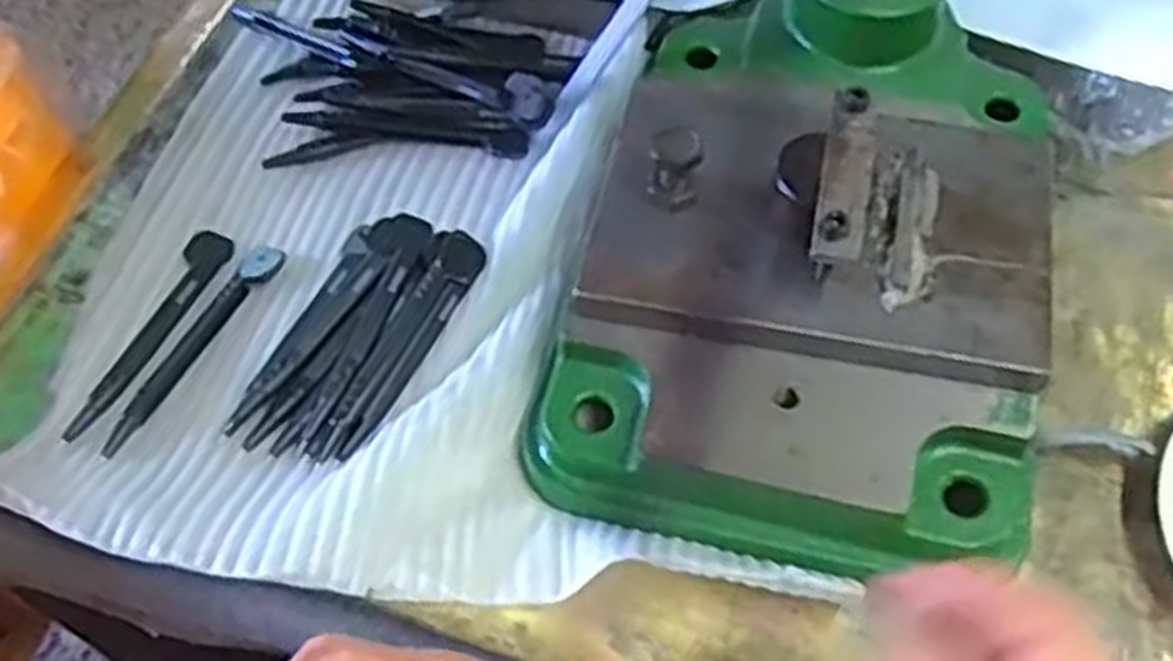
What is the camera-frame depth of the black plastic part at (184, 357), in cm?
41.7
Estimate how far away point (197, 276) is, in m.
0.419
